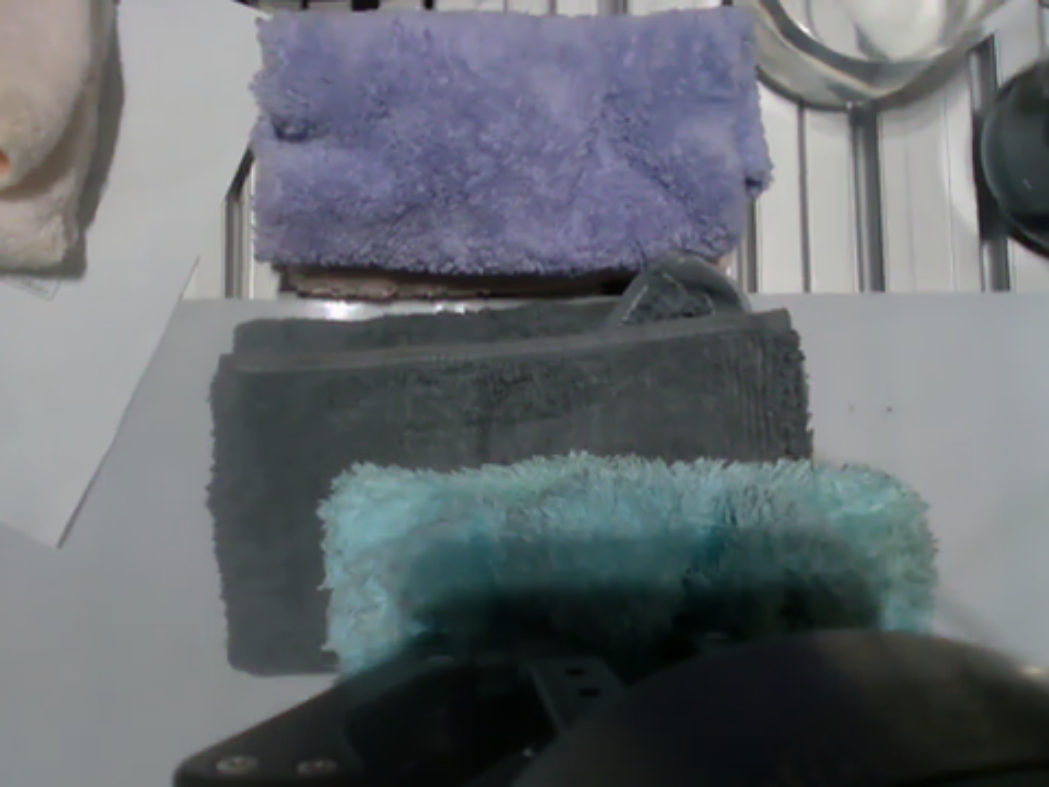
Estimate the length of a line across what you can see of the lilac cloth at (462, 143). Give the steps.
Physical span ≈ 15.5 cm
Edges: (254, 146), (763, 140)
Apparent span = sqrt((763 - 254)^2 + (146 - 140)^2) = 509 px
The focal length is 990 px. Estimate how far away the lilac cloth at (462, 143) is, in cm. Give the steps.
Distance from the camera = focal length * physical span / apparent span = 990 * 15.5 / 509 = 30.1 cm
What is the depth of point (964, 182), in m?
0.36
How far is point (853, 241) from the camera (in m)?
0.36
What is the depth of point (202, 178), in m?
0.36
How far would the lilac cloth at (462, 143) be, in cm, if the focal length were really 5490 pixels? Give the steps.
Distance from the camera = focal length * physical span / apparent span = 5490 * 15.5 / 509 = 167.2 cm
